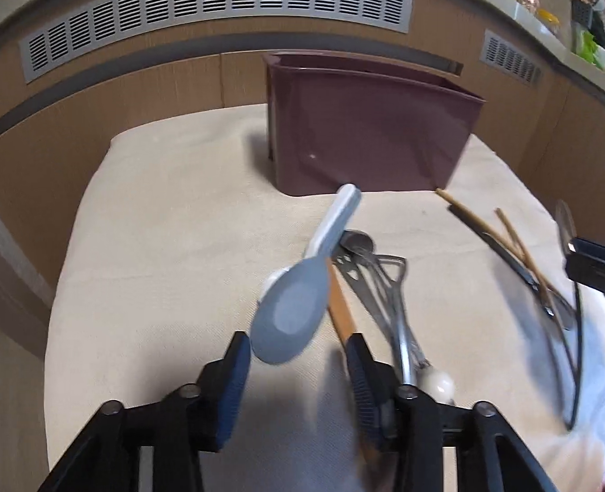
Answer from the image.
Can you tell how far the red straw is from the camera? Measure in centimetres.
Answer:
Not found.
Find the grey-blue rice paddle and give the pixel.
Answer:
(x=291, y=317)
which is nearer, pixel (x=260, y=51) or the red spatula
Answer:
Not in this picture.
